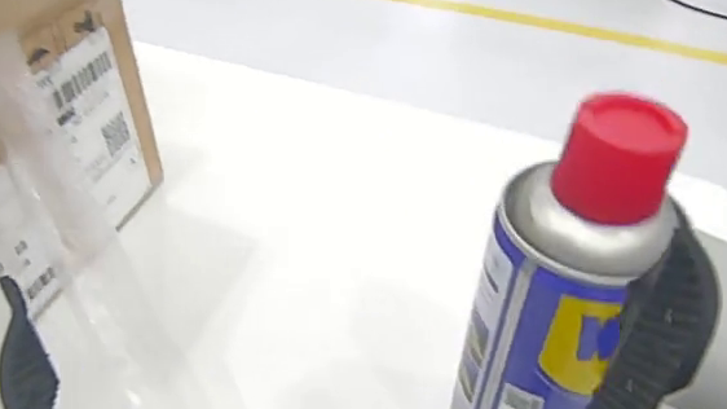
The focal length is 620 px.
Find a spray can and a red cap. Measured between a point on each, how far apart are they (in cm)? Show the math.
Spray can: pixel (586, 223), depth ≈ 19.1 cm
Red cap: pixel (626, 141), depth ≈ 17.5 cm
Offset across the image ≈ 2.4 cm
Depth offset = 19.1 - 17.5 = 1.6 cm
Distance = √(offset across the image² + depth offset²) = √(2.4² + 1.6²) = 2.9 cm
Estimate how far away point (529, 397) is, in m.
0.234
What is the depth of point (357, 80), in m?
1.970
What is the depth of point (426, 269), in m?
0.408
